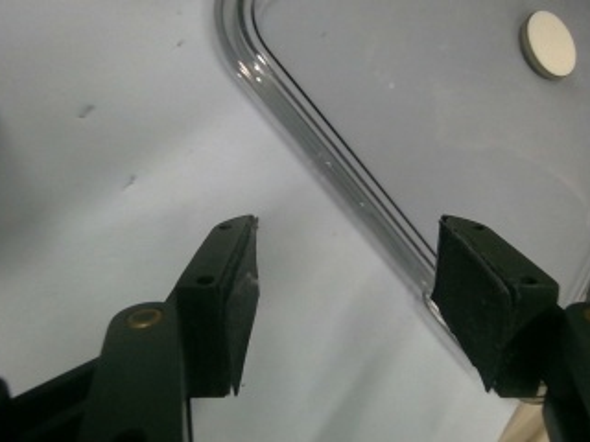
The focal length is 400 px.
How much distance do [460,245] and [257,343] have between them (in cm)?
6.6

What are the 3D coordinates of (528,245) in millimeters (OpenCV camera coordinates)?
(101, 11, 168)

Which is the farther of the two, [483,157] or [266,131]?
[483,157]

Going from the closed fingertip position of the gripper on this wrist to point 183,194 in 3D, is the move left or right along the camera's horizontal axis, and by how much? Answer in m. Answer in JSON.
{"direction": "left", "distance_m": 0.046}

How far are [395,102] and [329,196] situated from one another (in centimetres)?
5.1

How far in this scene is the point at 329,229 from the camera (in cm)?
13.4

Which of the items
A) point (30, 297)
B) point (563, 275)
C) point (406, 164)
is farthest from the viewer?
point (563, 275)

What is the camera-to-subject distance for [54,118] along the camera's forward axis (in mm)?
108

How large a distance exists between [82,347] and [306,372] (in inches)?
2.48

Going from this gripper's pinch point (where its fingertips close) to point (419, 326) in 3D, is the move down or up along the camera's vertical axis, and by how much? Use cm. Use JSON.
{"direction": "down", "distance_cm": 3.0}

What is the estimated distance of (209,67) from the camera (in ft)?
0.418

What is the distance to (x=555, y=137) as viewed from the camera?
0.191m

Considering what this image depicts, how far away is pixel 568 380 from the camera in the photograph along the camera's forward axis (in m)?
0.062

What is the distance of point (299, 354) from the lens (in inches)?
4.86

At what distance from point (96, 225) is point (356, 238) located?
0.263 ft

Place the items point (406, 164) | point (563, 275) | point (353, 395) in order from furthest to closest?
point (563, 275)
point (406, 164)
point (353, 395)

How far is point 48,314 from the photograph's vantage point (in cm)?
10.0

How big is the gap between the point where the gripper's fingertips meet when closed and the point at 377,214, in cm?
3.5

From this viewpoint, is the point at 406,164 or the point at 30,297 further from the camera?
the point at 406,164

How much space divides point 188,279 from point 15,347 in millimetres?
59

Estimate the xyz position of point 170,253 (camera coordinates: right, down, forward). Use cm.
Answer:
(-3.5, 0.9, 11.4)

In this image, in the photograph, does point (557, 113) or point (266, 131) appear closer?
point (266, 131)

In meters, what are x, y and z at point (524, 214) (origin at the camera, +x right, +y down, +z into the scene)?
(0.101, -0.003, 0.172)

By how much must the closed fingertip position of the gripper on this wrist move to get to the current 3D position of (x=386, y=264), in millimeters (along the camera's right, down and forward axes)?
(19, 8, 28)

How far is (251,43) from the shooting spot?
0.133 meters

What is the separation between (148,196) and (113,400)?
2.88 inches

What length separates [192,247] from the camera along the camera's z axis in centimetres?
11.6
